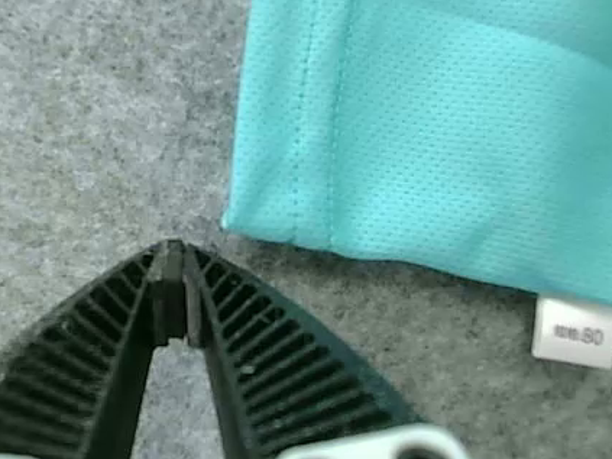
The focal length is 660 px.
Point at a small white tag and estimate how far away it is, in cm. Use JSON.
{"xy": [576, 327], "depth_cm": 12.2}
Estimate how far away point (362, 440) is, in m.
0.07
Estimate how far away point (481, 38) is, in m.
0.12
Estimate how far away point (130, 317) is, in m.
0.10
